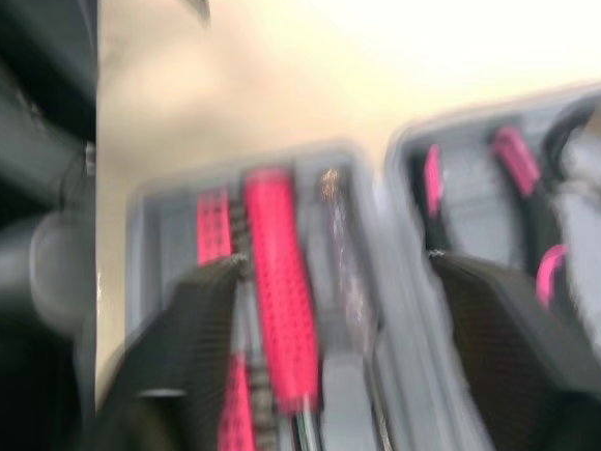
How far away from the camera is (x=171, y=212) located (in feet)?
0.681

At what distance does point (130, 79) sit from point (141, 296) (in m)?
0.151

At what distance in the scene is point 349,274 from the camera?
0.178 metres

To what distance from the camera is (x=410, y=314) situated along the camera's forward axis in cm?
16.2

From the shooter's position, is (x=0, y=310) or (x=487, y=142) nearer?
(x=487, y=142)

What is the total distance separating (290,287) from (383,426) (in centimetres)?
6.5

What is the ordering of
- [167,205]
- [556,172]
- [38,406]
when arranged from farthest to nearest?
[38,406]
[167,205]
[556,172]

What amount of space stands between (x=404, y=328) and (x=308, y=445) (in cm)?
5.9

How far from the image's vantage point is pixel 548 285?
0.154 metres

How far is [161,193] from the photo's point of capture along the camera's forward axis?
20.4cm

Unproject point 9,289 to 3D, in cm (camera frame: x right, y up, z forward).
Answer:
(-20.5, -4.5, 28.1)

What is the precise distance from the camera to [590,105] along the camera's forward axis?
179 mm

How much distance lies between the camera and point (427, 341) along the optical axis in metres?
0.158

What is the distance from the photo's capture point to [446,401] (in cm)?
15.0

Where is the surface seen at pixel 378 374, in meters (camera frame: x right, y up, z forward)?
(0.030, -0.058, 0.158)

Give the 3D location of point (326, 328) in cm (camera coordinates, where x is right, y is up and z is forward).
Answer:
(1.1, -4.4, 17.3)

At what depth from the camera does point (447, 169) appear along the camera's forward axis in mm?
189

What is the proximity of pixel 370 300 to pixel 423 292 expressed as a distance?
22mm

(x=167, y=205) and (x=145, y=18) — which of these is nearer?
(x=167, y=205)

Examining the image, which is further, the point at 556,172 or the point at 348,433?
the point at 556,172

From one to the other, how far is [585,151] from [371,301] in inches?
4.56

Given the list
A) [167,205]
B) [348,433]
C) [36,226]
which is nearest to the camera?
[348,433]

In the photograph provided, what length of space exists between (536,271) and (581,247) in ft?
0.084
